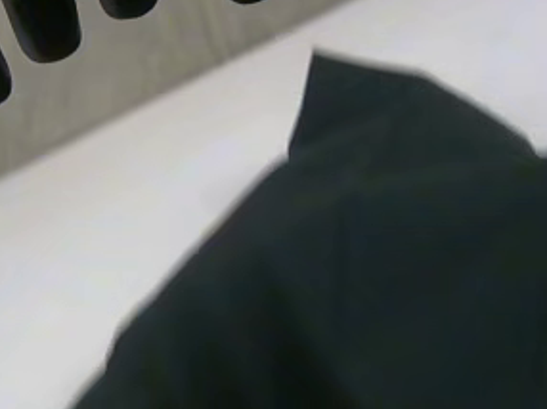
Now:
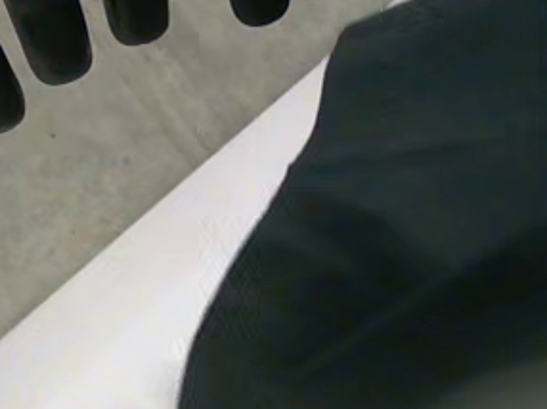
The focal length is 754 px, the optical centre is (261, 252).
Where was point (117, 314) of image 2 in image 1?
[134, 164]
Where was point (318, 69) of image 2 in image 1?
[333, 13]
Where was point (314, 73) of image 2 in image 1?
[329, 15]
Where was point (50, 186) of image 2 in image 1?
[108, 53]
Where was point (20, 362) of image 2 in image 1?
[60, 177]
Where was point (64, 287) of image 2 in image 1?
[101, 130]
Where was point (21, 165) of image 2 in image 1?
[91, 33]
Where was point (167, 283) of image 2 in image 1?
[172, 153]
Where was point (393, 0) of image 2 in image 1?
out of view
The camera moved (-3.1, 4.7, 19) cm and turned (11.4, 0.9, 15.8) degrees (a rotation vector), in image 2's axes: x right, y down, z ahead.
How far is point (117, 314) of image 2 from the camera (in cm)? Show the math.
Match in image 1: (134, 164)
Lens distortion: small
Without the rotation = (134, 164) rotated by (-11.4, -0.9, -15.8) degrees = (123, 352)
Disparity in y = 352 - 314 = 38 px
Pixels from centre = 352 - 252 = 100 px
Depth = (focal length * move down - pixels from centre * move ahead) / disparity = (754 * 4.7 - 100 * 19) / 38 = (3543.8 - 1900) / 38 = 1643.8 / 38 = 43.3 cm
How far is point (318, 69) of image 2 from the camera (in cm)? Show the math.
Match in image 1: (333, 13)
Lens distortion: small
Without the rotation = (333, 13) rotated by (-11.4, -0.9, -15.8) degrees = (274, 160)
Disparity in y = 160 - 69 = 91 px
Pixels from centre = 160 - 252 = -92 px
Depth = (focal length * move down - pixels from centre * move ahead) / disparity = (754 * 4.7 - (-92) * 19) / 91 = (3543.8 - (-1748)) / 91 = 5291.8 / 91 = 58.2 cm
